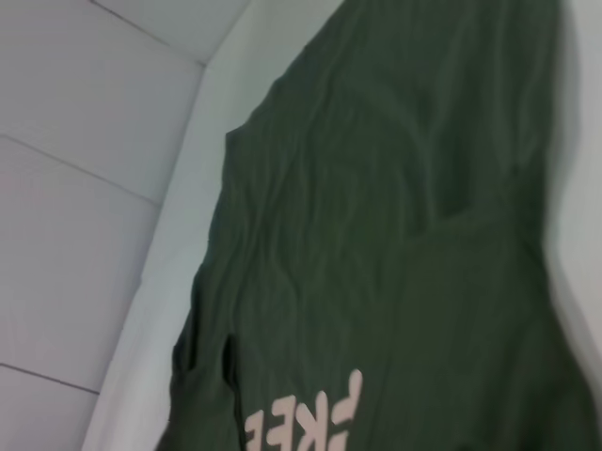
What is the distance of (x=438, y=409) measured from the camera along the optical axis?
28.2 cm

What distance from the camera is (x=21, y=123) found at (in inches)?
42.54

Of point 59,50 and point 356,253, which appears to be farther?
point 59,50

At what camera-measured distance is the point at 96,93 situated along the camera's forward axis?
1.192m

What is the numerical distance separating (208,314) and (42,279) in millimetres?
510

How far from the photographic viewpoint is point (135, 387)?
31.61 inches

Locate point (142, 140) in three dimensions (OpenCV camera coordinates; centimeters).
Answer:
(-34.9, -18.9, 122.1)

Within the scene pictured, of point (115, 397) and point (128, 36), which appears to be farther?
point (128, 36)

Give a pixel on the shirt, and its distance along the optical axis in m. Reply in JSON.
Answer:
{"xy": [395, 235], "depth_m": 0.385}

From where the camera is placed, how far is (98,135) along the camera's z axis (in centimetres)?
116.4

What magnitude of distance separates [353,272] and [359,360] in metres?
0.074

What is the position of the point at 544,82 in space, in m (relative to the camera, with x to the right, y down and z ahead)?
(0.134, -0.082, 0.323)

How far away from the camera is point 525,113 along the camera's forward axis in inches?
12.69

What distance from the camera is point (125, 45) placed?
49.96 inches

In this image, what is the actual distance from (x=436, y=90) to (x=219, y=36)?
98.7 centimetres

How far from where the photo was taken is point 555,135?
11.97 inches

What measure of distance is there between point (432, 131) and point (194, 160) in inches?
29.37

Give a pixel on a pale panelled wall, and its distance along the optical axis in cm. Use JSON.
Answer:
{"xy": [86, 140], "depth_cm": 114.5}
